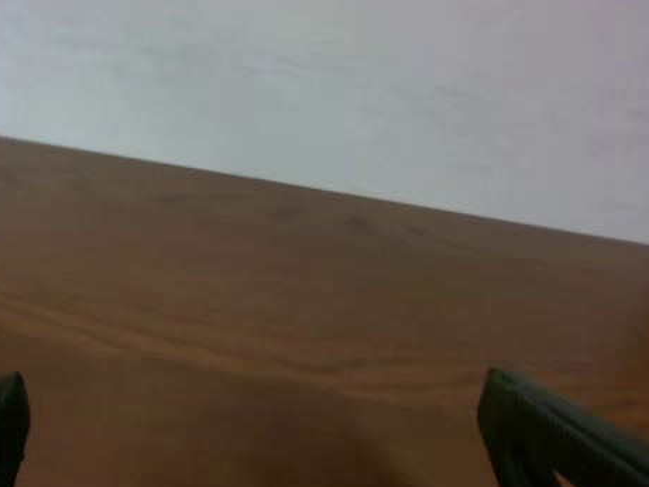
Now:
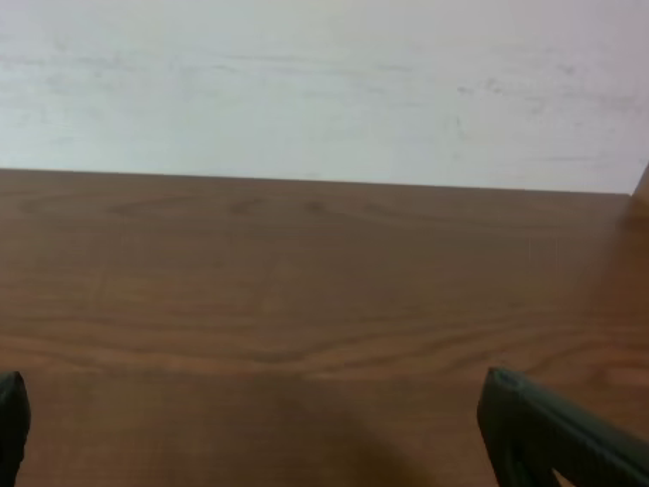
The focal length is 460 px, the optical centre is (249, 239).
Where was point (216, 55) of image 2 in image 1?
[278, 60]
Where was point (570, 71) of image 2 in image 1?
[639, 116]
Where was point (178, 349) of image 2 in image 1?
[212, 346]
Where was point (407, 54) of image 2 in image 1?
[470, 80]
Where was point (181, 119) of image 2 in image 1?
[234, 118]
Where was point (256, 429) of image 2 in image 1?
[282, 437]
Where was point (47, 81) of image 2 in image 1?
[109, 66]
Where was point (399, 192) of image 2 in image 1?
[442, 218]
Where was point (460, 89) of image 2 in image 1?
[520, 122]
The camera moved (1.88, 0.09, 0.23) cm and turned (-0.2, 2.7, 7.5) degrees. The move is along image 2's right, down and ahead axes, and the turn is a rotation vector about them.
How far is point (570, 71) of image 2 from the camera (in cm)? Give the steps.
In image 1: (639, 116)
Lens distortion: small
With the camera's turn undone = (639, 116) rotated by (0.2, -2.7, -7.5) degrees = (585, 72)
Parallax in x = 585 − 570 = 15 px
Pixels from centre = 585 − 249 = 336 px
Depth = (focal length × move right − pixels from centre × move ahead) / parallax = (460 × 1.88 − 336 × 0.23) / 15 = (864.8 − 77.28) / 15 = 787.52 / 15 = 52.5 cm
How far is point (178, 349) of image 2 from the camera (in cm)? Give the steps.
In image 1: (212, 346)
Lens distortion: small
With the camera's turn undone = (212, 346) rotated by (0.2, -2.7, -7.5) degrees = (204, 350)
Parallax in x = 204 − 178 = 26 px
Pixels from centre = 204 − 249 = -45 px
Depth = (focal length × move right − pixels from centre × move ahead) / parallax = (460 × 1.88 − (-45) × 0.23) / 26 = (864.8 − (-10.35)) / 26 = 875.15 / 26 = 33.7 cm
